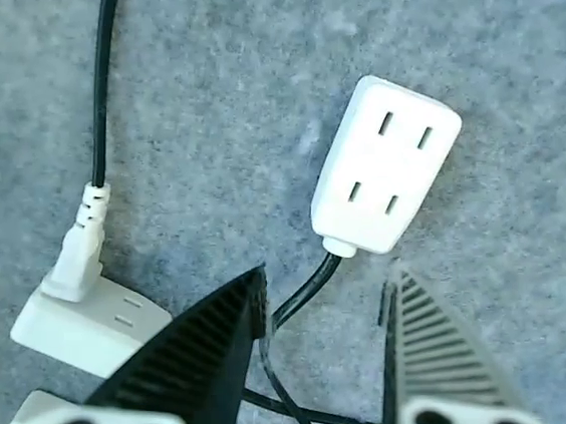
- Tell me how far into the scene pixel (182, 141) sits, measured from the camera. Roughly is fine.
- 0.14 m.
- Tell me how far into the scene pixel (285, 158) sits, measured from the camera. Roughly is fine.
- 0.15 m.
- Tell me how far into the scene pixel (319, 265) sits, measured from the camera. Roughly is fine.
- 0.17 m.
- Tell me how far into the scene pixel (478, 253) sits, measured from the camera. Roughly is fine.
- 0.17 m.
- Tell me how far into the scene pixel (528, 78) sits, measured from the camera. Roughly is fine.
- 0.14 m.
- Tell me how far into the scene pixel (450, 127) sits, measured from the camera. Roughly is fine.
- 0.14 m.
